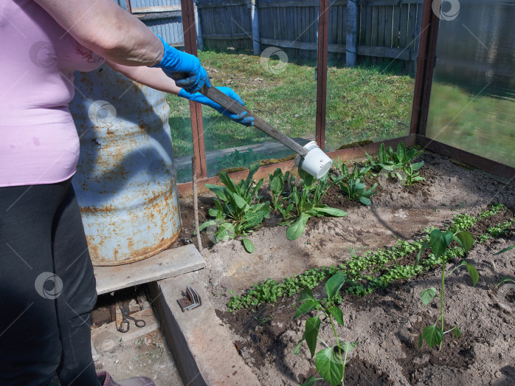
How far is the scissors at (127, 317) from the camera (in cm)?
235.4
